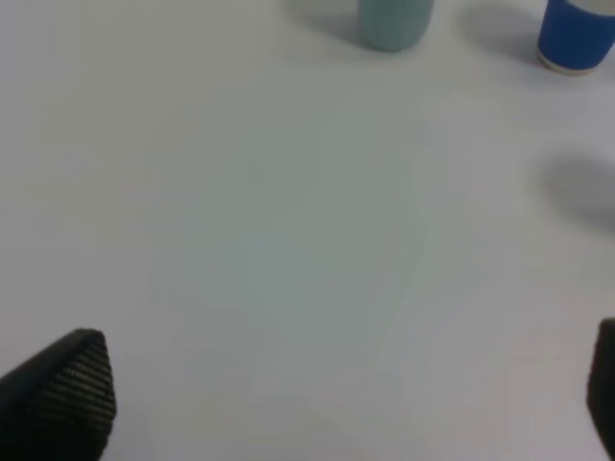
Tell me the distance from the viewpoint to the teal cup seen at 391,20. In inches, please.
about 17.2 inches

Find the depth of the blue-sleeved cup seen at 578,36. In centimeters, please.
about 41.2 centimeters

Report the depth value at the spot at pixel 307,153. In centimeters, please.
about 40.4 centimeters

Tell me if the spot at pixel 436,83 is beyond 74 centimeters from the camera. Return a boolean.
false

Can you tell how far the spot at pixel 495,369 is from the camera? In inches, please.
about 11.9 inches

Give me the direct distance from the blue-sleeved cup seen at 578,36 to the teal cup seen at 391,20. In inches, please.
about 5.1 inches

